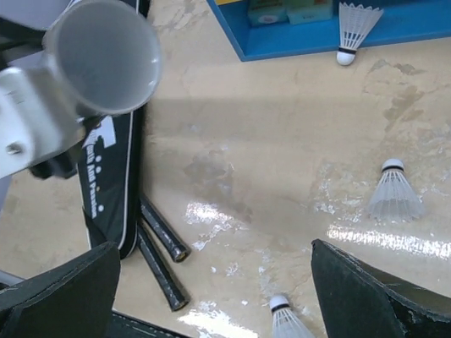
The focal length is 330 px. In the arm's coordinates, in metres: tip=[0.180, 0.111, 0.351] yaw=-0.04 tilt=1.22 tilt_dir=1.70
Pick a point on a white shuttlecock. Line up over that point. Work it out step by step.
White shuttlecock: at (393, 202)
Spot straight below the gripper: (325, 291)
Offset right in the image ≈ 0.095 m
Offset up in the image ≈ 0.098 m
Image right, in the arm's axes = (cos(yaw), sin(yaw)) = (cos(-0.04), sin(-0.04)) = (0.999, -0.040)
Image up, in the arm's axes = (-sin(yaw), cos(yaw)) = (0.040, 0.999)
Move = offset right × image right + offset up × image up = 0.095 × (0.999, -0.040) + 0.098 × (0.040, 0.999) = (0.099, 0.094) m
Target = tip + move = (0.180, 0.111) + (0.099, 0.094) = (0.279, 0.205) m
Distance to move = √(0.099² + 0.094²) = 0.137 m
Already lined up (within 0.02 m)? 0.137 ≥ 0.02, so no
